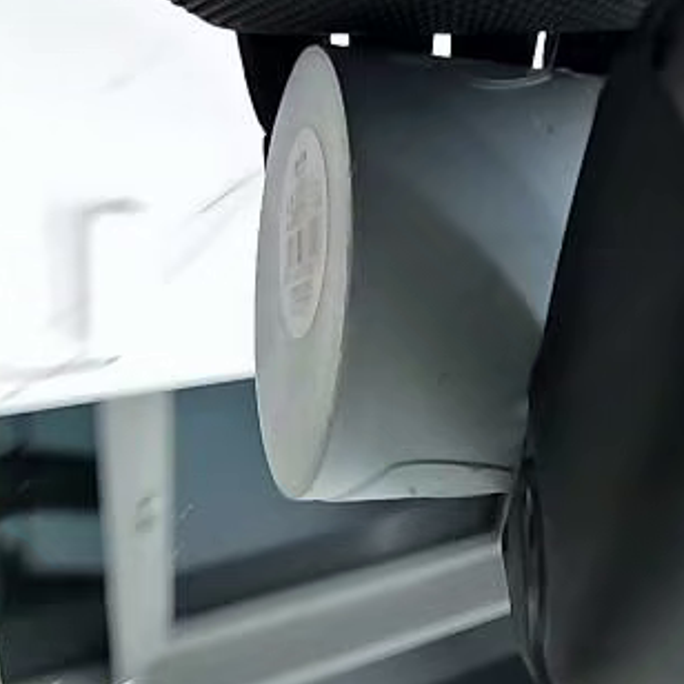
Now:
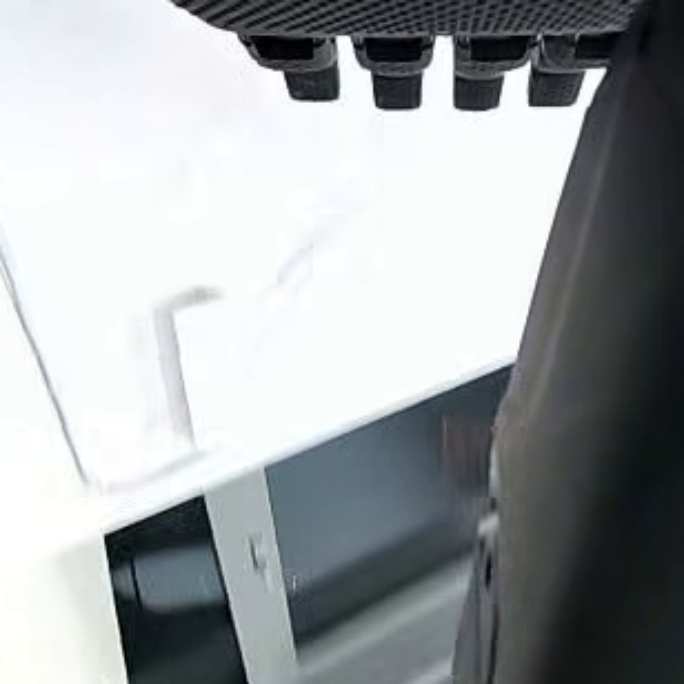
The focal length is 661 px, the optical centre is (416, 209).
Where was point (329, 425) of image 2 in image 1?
[233, 368]
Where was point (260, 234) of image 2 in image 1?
[194, 156]
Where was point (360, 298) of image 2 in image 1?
hidden
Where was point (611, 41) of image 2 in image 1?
on the gripper
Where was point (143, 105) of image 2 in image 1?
[100, 3]
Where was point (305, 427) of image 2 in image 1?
[208, 364]
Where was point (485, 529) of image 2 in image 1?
on the gripper
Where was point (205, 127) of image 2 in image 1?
[156, 39]
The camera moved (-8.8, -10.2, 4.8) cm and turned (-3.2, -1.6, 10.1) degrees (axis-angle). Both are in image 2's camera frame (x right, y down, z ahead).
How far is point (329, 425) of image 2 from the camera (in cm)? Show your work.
Match in image 1: (233, 368)
Lens distortion: small
Without the rotation = (233, 368) rotated by (3.2, 1.6, -10.1) degrees = (282, 356)
Parallax in y = 356 - 425 = -69 px
Pixels from centre = 356 - 209 = 147 px
Depth = (focal length · move down - pixels from centre · move ahead) / parallax = (661 · (-10.2) - 147 · 4.8) / (-69) = (-6742.2 - 705.6) / (-69) = -7447.8 / (-69) = 107.9 cm
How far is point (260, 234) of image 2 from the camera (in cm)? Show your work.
Match in image 1: (194, 156)
Lens distortion: small
Without the rotation = (194, 156) rotated by (3.2, 1.6, -10.1) degrees = (204, 158)
Parallax in y = 158 - 234 = -76 px
Pixels from centre = 158 - 209 = -51 px
Depth = (focal length · move down - pixels from centre · move ahead) / parallax = (661 · (-10.2) - (-51) · 4.8) / (-76) = (-6742.2 - (-244.8)) / (-76) = -6497.4 / (-76) = 85.5 cm
